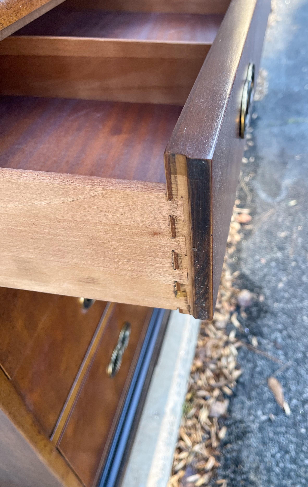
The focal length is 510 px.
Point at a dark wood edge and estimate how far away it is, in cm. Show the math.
Pixel: (201, 236)
Edges: (198, 160), (204, 318)
Size in the image = √((204 - 198)² + (318 - 160)²) = 158 px
Physical size ≈ 10.7 cm
Distance = focal length · physical size / size in the image = 510 · 10.7 / 158 = 34.5 cm
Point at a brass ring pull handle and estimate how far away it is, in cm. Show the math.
Pixel: (247, 100)
Edges: (242, 138), (252, 63)
Size in the image = √((252 - 242)² + (138 - 63)²) = 76 px
Physical size ≈ 6.3 cm
Distance = focal length · physical size / size in the image = 510 · 6.3 / 76 = 42.3 cm
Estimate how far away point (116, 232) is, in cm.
37.2
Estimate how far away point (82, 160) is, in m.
0.44
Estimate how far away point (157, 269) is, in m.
0.39
